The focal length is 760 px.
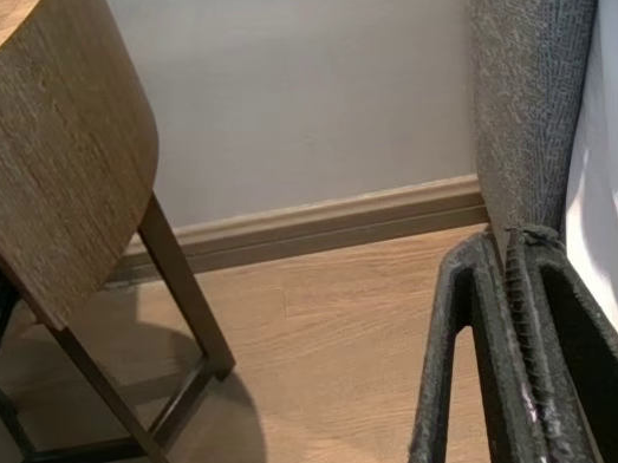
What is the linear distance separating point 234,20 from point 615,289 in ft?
1.60

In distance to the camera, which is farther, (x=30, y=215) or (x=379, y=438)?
(x=379, y=438)

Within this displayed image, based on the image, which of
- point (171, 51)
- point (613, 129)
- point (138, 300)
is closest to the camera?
point (613, 129)

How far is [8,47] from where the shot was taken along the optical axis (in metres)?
0.36

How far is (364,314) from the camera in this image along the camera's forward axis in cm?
103.0

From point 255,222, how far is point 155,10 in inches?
15.17

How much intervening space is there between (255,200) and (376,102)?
23.5 cm

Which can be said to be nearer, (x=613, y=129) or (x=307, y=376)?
(x=613, y=129)

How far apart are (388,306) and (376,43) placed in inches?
14.85

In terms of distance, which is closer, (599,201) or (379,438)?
(599,201)

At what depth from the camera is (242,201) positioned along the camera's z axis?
103.9cm

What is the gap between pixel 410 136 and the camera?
37.15 inches

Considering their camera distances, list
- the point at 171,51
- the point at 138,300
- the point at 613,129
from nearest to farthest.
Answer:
the point at 613,129 < the point at 171,51 < the point at 138,300

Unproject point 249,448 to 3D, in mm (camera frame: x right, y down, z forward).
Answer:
(-68, 264, 922)

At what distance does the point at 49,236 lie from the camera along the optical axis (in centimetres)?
41.9

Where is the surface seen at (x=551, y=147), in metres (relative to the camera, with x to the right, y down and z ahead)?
(0.168, -0.057, 0.511)

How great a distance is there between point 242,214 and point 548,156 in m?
0.60

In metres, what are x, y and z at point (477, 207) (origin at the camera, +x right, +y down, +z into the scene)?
(0.247, -0.033, 1.079)

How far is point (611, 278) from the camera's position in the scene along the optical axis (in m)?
0.45

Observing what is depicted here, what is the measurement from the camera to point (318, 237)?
3.638ft

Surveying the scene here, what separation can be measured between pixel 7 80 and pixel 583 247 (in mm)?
367

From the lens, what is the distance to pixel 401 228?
1104mm

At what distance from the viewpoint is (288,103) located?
2.902ft
